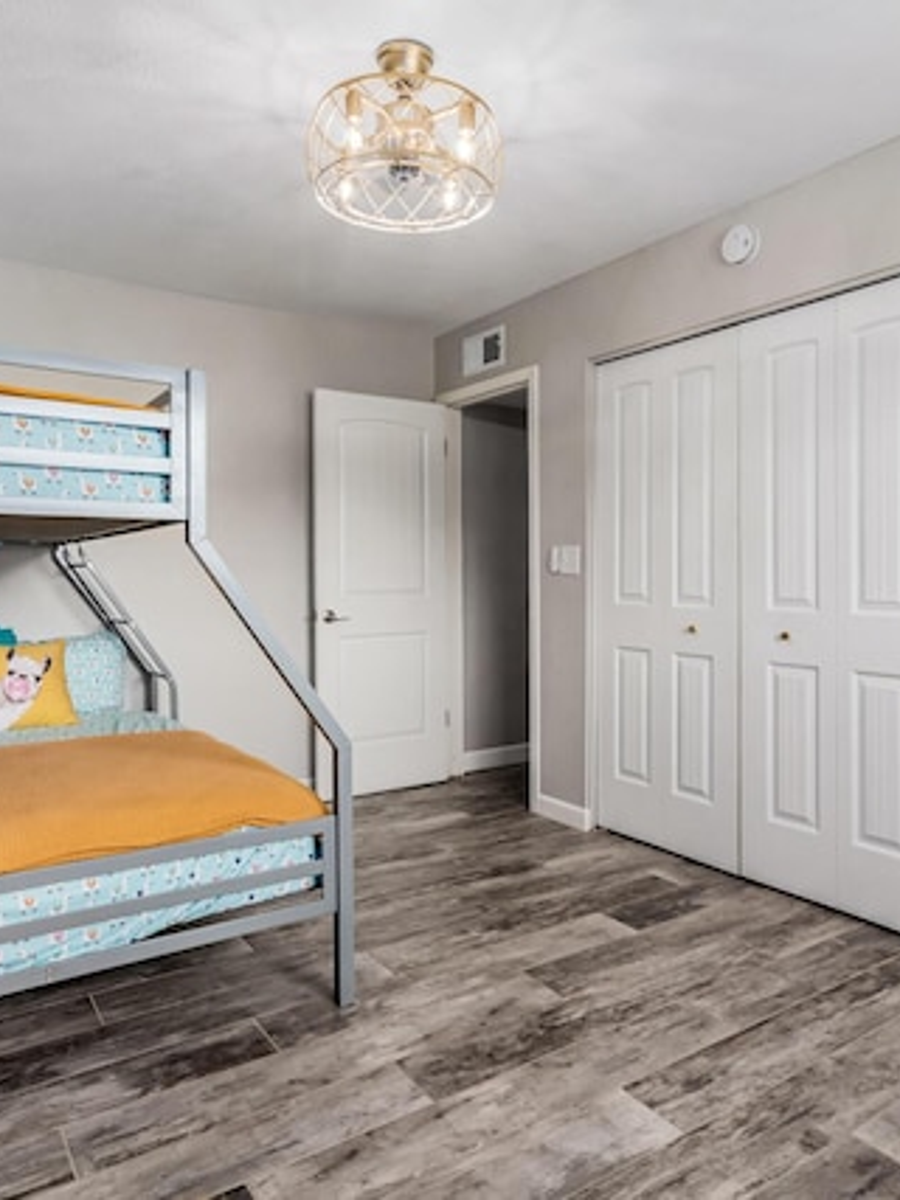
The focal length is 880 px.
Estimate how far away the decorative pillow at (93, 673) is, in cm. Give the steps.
Endpoints: (97, 631), (97, 713)
Real size: about 34.4 cm
Size in pixels = 713 - 631 = 82 px
Distance = focal length * real size / size in pixels = 880 * 34.4 / 82 = 369.2 cm
